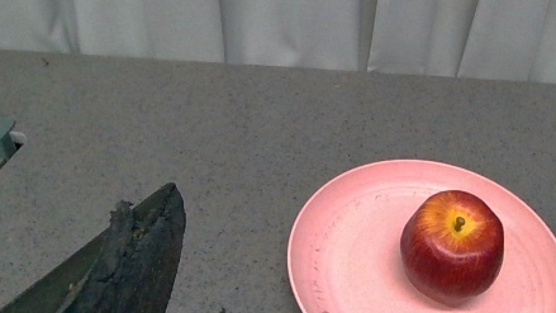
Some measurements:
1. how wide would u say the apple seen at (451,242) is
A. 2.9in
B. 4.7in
A
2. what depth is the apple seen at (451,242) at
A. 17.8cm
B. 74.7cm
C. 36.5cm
C
